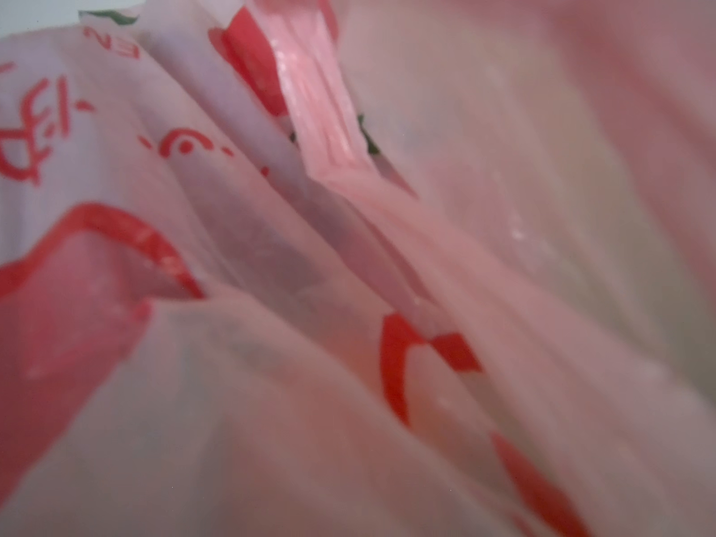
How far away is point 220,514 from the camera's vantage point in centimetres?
6.1

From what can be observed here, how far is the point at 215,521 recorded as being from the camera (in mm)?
61

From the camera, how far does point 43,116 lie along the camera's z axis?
0.258 ft

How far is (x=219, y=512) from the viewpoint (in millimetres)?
61

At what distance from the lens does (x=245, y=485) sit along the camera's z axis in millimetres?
62

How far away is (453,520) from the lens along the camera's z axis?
7.6cm

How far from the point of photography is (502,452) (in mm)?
93
